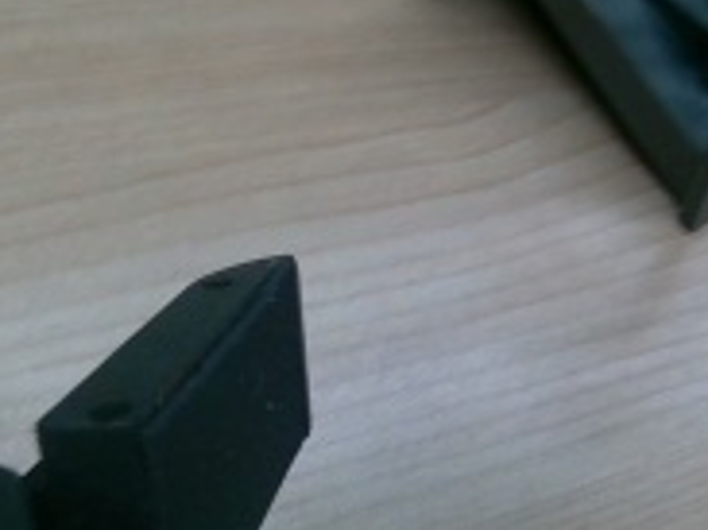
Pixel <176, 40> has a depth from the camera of 202 millimeters.
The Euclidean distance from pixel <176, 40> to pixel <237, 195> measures 46 millimeters.
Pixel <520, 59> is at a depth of 197 millimeters.
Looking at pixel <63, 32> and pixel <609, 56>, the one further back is pixel <63, 32>.
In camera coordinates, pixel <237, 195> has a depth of 179 millimeters.
